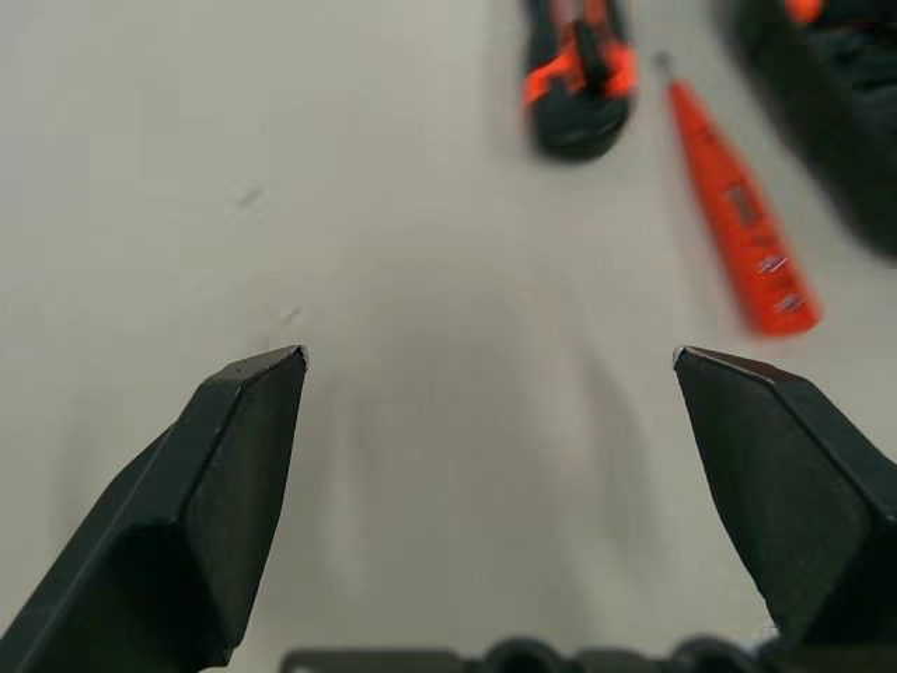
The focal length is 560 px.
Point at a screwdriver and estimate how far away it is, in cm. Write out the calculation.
Location: (779, 307)
Edges: (702, 208), (756, 181)
Span in the image = √((756 − 702)² + (208 − 181)²) = 60 px
Actual span ≈ 1.8 cm
Distance = focal length × actual span ÷ span in the image = 560 × 1.8 ÷ 60 = 16.8 cm
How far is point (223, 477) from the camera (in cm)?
6.6
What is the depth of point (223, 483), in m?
0.066
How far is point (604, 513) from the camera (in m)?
0.142
